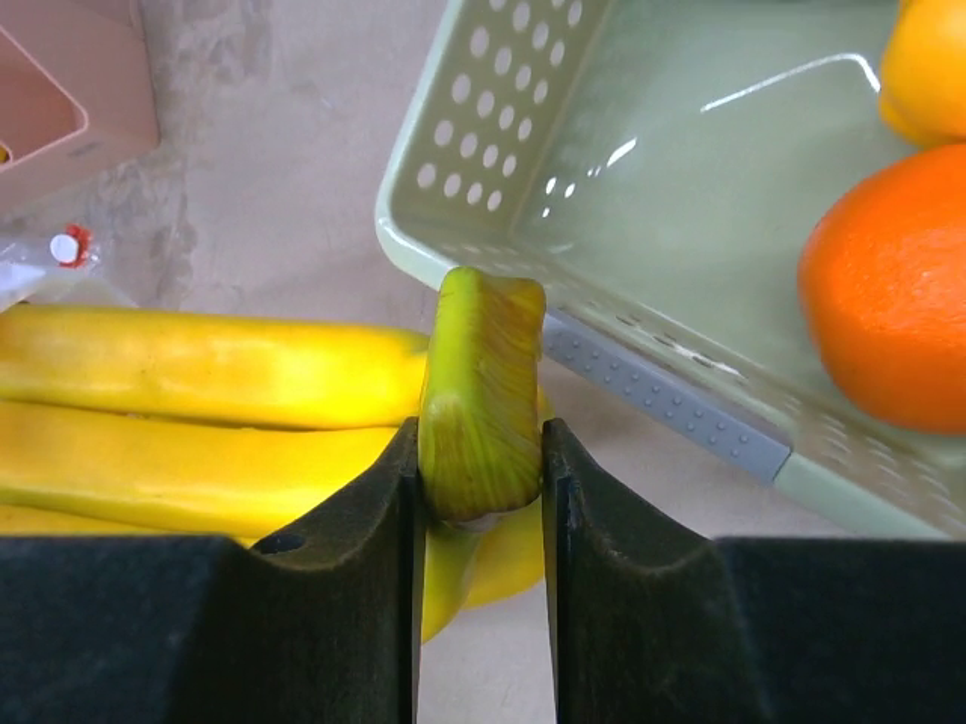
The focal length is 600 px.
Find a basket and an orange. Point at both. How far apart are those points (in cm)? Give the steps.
Basket: at (642, 157), depth ≈ 23.0 cm
Orange: at (883, 260), depth ≈ 14.8 cm
Gap across the image ≈ 6.8 cm
Depth gap = 23.0 - 14.8 = 8.2 cm
Total distance = √(gap across the image² + depth gap²) = √(6.8² + 8.2²) = 10.7 cm
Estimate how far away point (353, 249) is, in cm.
30.2
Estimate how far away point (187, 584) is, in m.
0.038
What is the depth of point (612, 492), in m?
0.097
